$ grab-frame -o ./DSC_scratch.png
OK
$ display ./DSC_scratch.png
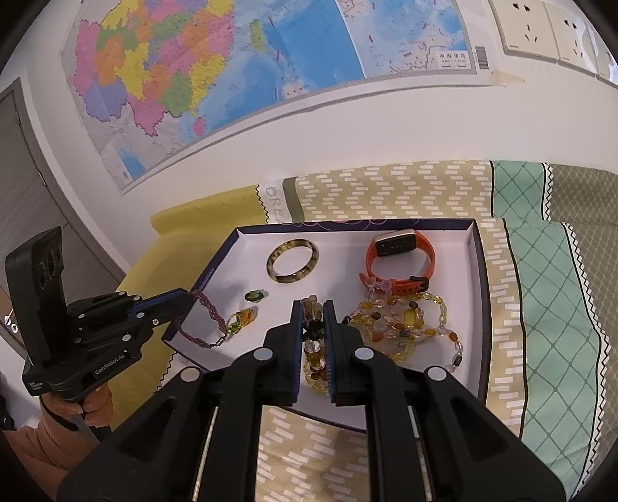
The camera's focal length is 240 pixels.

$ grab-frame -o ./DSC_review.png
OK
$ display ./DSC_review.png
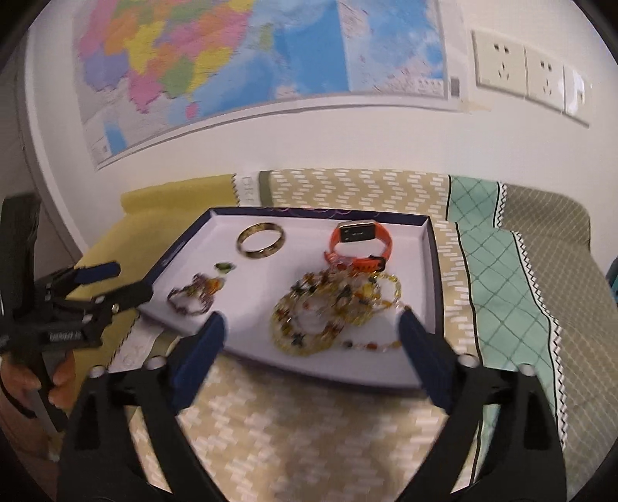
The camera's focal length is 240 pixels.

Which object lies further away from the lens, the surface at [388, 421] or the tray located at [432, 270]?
the tray located at [432, 270]

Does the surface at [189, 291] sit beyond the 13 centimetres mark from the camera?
yes

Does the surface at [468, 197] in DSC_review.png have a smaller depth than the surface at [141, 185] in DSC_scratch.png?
yes

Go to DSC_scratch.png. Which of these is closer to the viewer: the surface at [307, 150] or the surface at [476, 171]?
the surface at [476, 171]

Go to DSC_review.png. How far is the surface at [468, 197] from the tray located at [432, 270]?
approximately 17.2 centimetres

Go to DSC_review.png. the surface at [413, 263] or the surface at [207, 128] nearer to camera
the surface at [413, 263]

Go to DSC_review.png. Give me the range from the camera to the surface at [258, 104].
approximately 30.7 centimetres

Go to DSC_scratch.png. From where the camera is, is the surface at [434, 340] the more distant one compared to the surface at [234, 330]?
no

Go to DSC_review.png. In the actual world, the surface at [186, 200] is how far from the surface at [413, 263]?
approximately 42.1 centimetres

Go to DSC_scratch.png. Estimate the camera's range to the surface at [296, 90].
approximately 25.3 centimetres

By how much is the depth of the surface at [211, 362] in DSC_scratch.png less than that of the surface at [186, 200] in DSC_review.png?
21.5 centimetres

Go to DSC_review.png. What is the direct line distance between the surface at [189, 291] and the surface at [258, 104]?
approximately 28.0 centimetres

